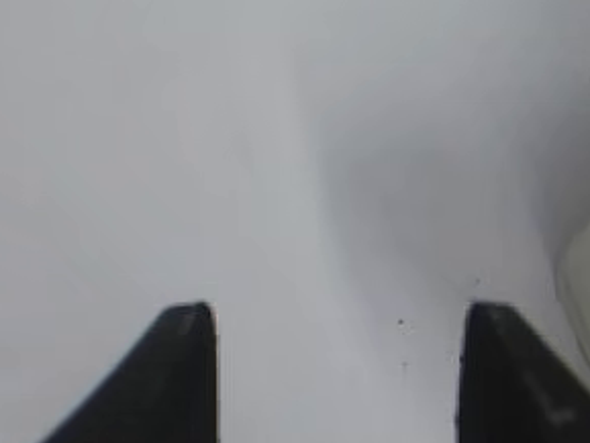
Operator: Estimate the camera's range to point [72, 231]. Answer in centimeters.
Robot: 42.1 cm
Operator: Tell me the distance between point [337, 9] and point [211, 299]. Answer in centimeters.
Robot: 18.1 cm
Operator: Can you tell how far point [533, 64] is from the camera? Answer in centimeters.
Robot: 51.8 cm
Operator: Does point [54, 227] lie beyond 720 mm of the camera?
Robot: Nope
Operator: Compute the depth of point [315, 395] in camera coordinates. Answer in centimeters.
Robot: 40.2 cm
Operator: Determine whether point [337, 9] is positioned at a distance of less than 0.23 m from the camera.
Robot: Nope
